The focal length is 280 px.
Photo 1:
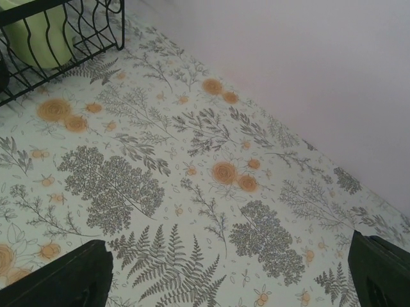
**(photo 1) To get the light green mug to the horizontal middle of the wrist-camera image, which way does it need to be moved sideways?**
Right.

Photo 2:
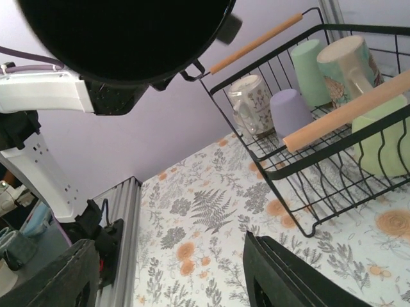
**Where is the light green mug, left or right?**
Right.

